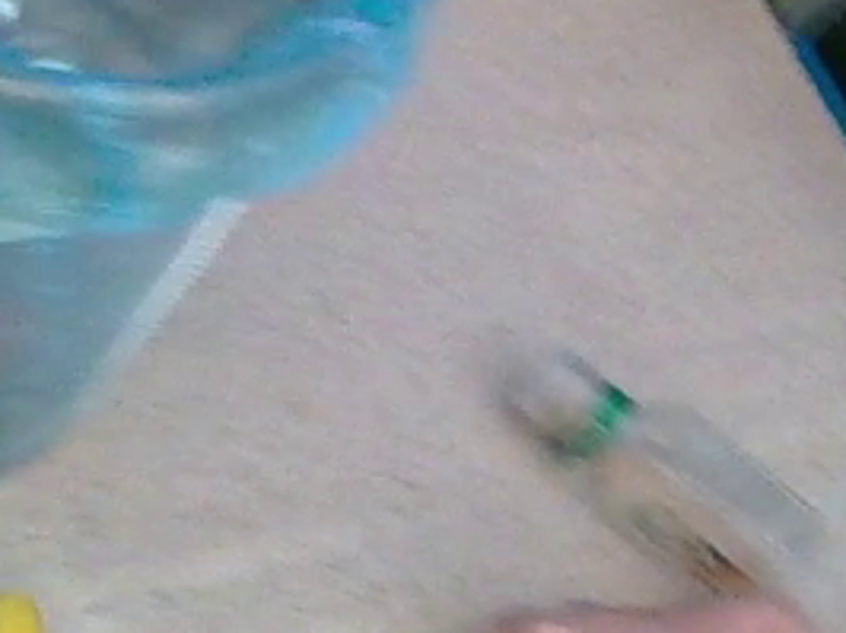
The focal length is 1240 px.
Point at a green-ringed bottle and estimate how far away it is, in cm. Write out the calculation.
Location: (669, 469)
Opposite edges: (631, 538), (714, 429)
Size in pixels = √((714 − 631)² + (538 − 429)²) = 137 px
Physical size ≈ 6.9 cm
Depth = focal length × physical size ÷ size in pixels = 1240 × 6.9 ÷ 137 = 62.5 cm
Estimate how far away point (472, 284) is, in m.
0.685
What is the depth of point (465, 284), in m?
0.683
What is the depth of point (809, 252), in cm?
85.2
